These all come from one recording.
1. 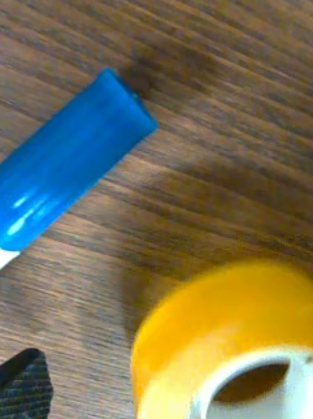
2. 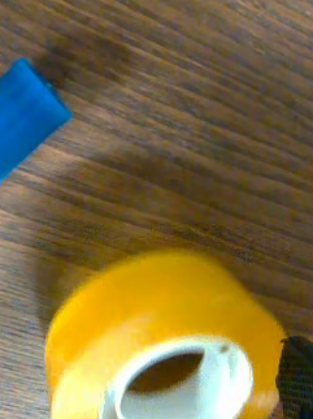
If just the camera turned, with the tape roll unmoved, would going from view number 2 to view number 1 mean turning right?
no
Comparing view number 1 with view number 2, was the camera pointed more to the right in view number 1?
no
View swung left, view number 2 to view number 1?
yes
